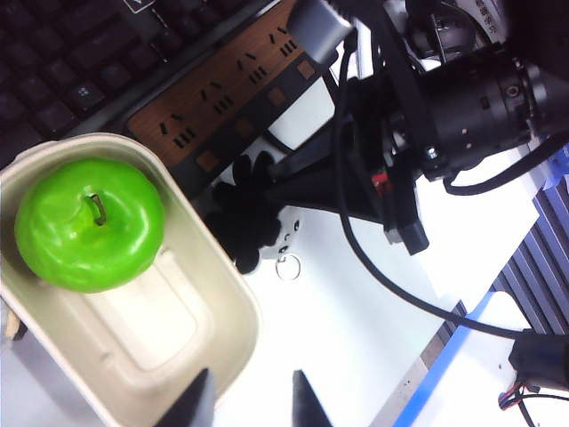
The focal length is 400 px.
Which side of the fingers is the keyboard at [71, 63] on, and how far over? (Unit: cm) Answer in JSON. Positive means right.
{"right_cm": -13.0}
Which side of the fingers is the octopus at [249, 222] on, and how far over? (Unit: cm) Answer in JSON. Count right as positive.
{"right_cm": -2.4}
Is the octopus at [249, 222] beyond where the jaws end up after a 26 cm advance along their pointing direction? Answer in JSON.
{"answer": false}
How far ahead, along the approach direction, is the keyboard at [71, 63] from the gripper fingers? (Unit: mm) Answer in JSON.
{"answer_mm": 201}
